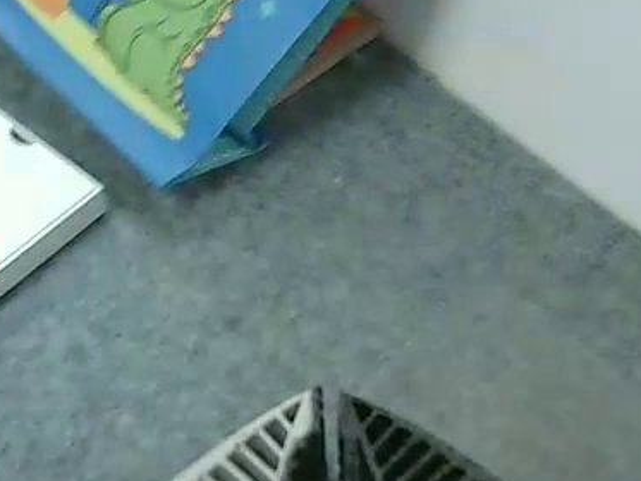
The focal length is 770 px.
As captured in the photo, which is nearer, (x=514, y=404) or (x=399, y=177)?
(x=514, y=404)

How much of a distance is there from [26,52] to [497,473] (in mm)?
339

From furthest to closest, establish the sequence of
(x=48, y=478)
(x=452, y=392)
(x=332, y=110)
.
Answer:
1. (x=332, y=110)
2. (x=452, y=392)
3. (x=48, y=478)

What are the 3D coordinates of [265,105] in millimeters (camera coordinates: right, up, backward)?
(-29, 73, -431)

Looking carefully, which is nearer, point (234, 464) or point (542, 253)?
point (234, 464)

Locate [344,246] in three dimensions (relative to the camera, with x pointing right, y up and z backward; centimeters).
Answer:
(1.4, -0.3, -44.7)

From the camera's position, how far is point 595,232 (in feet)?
1.596

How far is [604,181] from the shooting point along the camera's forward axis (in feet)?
1.631

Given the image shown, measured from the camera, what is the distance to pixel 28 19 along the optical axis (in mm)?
448

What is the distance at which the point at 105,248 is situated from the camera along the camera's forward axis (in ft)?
1.384

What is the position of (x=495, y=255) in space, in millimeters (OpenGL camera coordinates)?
(106, -9, -462)

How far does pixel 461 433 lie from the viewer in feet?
1.296

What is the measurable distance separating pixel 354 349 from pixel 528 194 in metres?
0.167

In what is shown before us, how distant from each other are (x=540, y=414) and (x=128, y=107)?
276 millimetres

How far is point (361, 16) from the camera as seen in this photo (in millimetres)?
547

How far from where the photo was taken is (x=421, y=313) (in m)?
0.431

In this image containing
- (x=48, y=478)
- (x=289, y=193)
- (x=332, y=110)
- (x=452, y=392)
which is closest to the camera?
(x=48, y=478)

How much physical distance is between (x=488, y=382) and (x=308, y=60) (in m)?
0.240

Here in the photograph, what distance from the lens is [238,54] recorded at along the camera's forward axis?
0.414 metres

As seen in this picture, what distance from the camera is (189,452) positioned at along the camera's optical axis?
0.369 meters

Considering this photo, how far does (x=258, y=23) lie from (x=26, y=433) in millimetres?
230

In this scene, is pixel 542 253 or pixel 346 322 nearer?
pixel 346 322

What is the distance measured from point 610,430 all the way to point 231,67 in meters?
0.282
